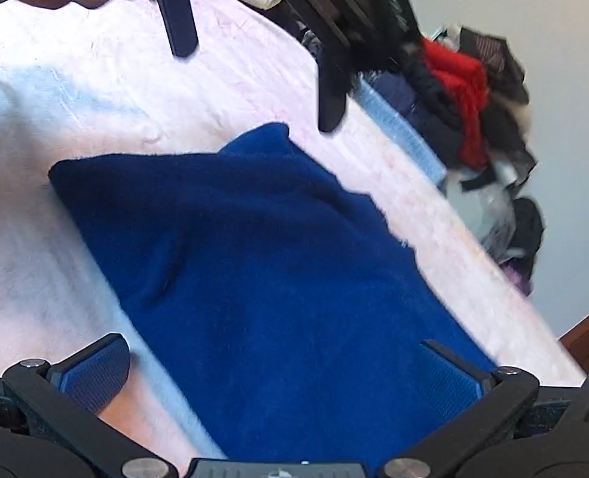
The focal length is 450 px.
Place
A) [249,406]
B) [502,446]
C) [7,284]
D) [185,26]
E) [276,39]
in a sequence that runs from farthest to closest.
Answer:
[276,39] → [185,26] → [249,406] → [7,284] → [502,446]

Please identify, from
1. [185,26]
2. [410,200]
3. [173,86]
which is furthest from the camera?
[410,200]

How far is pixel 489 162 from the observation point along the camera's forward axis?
1833 mm

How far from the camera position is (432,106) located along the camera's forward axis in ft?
5.368

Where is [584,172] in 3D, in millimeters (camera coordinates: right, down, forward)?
(1492, -333, 1914)

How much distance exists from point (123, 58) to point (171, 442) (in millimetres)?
273

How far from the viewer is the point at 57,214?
16.7 centimetres

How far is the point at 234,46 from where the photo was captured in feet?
1.668

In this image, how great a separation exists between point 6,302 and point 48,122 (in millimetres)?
111

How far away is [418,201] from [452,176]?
4.430 ft

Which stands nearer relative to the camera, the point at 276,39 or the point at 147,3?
the point at 147,3

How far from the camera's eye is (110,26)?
31.7cm

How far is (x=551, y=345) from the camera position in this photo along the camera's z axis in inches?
24.55

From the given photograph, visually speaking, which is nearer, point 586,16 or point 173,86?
point 173,86

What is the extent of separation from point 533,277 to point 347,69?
229.2cm

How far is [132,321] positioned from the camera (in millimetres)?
161

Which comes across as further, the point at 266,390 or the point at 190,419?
the point at 266,390

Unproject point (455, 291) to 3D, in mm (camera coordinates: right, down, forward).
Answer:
(175, 57, 459)

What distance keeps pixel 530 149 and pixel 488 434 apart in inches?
93.22

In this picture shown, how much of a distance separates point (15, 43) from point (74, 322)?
0.626ft

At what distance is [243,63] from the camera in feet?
1.592

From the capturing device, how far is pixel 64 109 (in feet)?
0.697

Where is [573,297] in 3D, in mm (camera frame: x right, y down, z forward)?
(1459, 309, 1977)
